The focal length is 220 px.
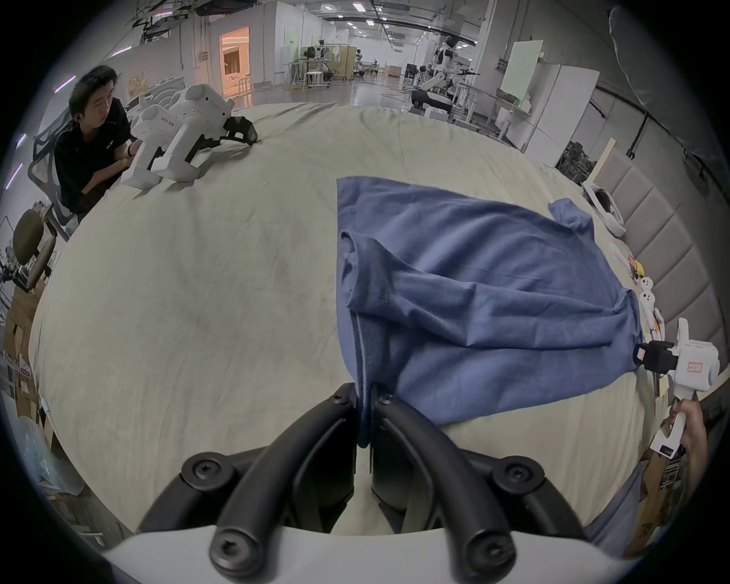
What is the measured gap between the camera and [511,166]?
467 mm

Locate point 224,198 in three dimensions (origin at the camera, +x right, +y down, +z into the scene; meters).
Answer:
(-0.196, -0.133, 0.243)

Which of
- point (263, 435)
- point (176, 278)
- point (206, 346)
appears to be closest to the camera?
point (263, 435)

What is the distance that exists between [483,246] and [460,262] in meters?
0.049

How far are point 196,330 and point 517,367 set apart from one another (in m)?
0.285

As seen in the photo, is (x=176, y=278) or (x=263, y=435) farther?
(x=176, y=278)

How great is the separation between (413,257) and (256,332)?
0.157 m

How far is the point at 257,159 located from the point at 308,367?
36.5cm

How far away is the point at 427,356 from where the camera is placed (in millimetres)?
154

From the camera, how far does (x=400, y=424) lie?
7.1 centimetres

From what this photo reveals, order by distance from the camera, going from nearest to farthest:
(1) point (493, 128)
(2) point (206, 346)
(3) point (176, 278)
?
(2) point (206, 346)
(3) point (176, 278)
(1) point (493, 128)

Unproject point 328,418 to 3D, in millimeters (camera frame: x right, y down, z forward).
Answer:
(-14, 49, 75)

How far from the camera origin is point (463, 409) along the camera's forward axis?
0.454 ft

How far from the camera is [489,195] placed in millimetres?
325

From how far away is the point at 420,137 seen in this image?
44.1cm

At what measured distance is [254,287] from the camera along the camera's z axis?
0.179 meters

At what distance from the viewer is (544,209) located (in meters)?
0.360

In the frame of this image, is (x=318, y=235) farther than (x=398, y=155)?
No

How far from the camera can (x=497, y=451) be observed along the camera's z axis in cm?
12.6

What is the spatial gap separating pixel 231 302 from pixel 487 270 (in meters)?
0.258

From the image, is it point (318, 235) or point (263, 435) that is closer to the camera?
point (263, 435)

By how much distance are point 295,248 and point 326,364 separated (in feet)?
0.387

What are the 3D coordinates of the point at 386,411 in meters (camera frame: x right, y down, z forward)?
(0.009, 0.048, 0.080)
